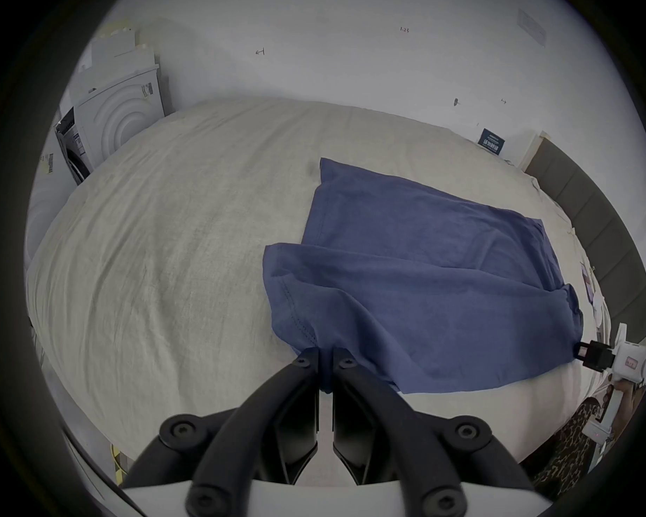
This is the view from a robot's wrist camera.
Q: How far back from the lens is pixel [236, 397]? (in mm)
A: 127 mm.
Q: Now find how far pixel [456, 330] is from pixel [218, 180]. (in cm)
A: 38.2 cm.
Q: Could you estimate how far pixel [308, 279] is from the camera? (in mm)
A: 179 mm.
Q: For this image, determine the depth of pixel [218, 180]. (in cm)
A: 27.7 cm.
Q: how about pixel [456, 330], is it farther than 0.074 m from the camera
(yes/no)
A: Yes.
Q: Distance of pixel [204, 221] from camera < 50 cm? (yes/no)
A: Yes.
